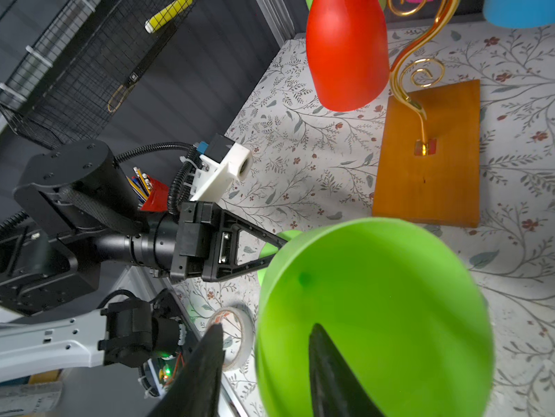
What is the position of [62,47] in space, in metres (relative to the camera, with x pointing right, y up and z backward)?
(-0.398, 0.277, -0.408)

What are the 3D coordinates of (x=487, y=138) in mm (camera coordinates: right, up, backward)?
(293, 91, -337)

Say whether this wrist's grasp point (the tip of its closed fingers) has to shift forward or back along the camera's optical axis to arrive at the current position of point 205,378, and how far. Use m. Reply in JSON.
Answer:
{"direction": "back", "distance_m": 0.027}

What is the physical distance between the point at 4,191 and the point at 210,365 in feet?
2.104

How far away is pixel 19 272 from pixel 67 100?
1.326 ft

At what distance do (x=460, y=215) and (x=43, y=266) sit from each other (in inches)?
17.56

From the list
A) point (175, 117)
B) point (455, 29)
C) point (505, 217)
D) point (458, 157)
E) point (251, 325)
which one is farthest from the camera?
point (175, 117)

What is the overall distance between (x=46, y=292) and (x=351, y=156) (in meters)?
0.447

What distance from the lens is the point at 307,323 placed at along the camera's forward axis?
13.2 centimetres

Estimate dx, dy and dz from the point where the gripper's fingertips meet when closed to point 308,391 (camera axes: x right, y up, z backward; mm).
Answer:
(17, -24, -6)

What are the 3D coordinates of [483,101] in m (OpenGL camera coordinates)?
(0.307, 0.148, -0.358)

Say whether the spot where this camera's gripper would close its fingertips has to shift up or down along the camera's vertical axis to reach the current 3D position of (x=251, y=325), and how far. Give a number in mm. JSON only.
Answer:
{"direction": "down", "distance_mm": 137}

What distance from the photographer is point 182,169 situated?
24.8cm

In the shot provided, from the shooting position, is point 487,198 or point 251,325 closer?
point 487,198

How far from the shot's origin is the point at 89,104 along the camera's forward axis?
46.6 centimetres

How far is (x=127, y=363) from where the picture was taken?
0.357 m

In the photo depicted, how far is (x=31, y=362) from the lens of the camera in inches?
11.57

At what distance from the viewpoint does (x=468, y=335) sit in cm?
9.2

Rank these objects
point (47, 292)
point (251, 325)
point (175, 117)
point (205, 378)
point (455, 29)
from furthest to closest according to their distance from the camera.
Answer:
point (175, 117) → point (455, 29) → point (251, 325) → point (47, 292) → point (205, 378)

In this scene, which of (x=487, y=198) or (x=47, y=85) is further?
(x=47, y=85)

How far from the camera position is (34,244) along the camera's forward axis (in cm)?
20.4

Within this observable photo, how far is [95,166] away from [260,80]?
623mm

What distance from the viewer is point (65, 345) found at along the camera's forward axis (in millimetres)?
316

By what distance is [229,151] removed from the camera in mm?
247

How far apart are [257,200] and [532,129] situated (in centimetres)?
43.2

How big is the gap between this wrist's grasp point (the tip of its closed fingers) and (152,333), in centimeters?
39.9

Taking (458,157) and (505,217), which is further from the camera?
(458,157)
